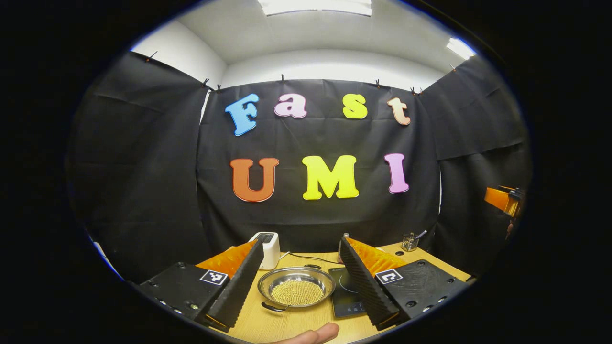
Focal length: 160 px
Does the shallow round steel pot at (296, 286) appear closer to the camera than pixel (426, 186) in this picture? Yep.
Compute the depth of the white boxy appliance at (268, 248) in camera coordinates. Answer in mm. Roughly 547 mm.
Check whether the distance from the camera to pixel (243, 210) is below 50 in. Yep.
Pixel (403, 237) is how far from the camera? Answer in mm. Roughly 789 mm.
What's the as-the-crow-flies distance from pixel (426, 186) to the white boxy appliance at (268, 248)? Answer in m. Roughly 1.049 m.
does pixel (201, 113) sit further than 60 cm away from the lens Yep.
